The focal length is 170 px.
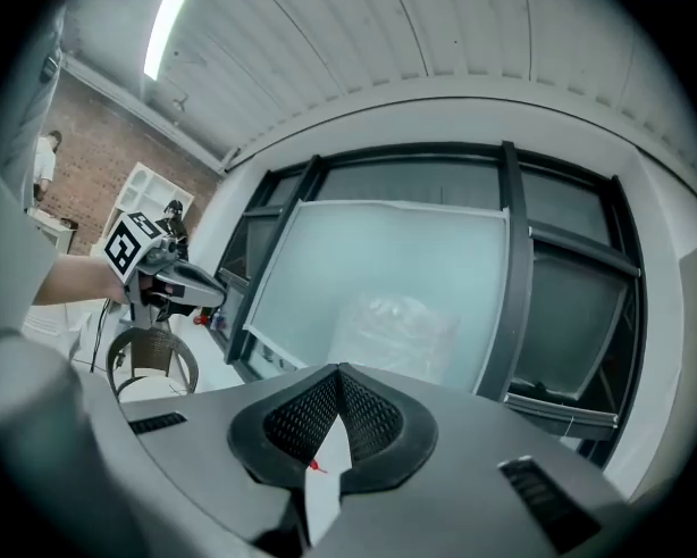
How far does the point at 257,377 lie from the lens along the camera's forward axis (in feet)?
3.937

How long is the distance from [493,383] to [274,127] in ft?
9.366

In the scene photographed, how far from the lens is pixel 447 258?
2.758ft

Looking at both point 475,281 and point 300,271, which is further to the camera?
point 300,271

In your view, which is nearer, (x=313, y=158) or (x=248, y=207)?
(x=313, y=158)

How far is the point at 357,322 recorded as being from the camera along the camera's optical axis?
13.37 inches

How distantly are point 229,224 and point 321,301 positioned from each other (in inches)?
65.13

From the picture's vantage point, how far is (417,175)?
1162 millimetres

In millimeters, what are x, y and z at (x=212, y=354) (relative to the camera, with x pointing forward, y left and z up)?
(1263, 1237, -690)

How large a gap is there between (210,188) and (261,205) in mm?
1204

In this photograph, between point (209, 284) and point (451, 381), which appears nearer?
point (209, 284)

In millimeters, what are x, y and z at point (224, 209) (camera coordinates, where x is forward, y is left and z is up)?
(1693, 1466, 819)

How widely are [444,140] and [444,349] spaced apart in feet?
4.692

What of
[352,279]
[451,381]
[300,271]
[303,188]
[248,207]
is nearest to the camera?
[451,381]

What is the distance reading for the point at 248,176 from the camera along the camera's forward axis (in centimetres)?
180.0

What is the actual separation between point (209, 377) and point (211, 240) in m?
1.486

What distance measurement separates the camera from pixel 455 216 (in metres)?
0.870

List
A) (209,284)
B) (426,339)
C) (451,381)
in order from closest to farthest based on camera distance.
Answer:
(209,284), (426,339), (451,381)

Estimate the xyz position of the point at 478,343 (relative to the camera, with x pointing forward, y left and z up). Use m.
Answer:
(0.669, -0.604, -0.301)

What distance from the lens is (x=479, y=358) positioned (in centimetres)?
64.6

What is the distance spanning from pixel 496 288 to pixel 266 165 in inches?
105.29

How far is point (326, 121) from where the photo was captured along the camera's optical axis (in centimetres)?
119.6

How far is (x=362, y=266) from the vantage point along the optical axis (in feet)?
3.409
